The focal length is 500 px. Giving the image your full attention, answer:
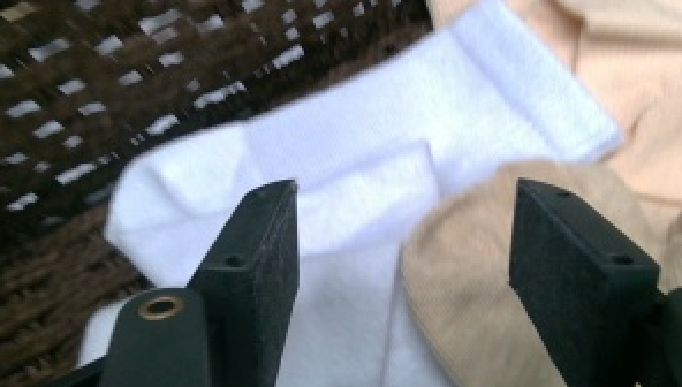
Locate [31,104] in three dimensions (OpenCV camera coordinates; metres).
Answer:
(-0.085, -0.024, 0.138)

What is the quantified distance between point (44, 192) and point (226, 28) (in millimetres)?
83

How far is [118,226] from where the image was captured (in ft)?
0.482

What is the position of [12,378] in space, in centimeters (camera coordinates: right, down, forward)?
(-9.6, 5.4, 14.8)

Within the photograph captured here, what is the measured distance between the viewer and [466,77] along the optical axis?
167 mm

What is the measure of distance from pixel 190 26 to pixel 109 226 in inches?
2.49

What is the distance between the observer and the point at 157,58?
14.8cm

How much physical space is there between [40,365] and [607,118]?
183mm

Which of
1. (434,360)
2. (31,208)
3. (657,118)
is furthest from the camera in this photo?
(31,208)

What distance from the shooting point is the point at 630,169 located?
14.5 centimetres

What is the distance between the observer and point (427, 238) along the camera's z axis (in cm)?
12.5

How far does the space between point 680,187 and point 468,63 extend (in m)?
0.075

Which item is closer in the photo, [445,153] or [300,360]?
[300,360]

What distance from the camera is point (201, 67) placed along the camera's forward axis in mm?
161

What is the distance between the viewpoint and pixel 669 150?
144 mm

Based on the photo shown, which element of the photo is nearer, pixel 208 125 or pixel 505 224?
pixel 505 224

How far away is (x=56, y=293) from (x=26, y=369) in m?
0.023

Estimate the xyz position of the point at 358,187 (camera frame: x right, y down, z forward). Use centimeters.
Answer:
(0.5, -0.2, 14.5)

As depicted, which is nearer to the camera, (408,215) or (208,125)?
(408,215)

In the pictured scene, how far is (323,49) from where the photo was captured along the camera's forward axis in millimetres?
187

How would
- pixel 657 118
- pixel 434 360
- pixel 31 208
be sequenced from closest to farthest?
pixel 434 360, pixel 657 118, pixel 31 208

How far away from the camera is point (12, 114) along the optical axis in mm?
137

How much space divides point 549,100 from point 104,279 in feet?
0.495
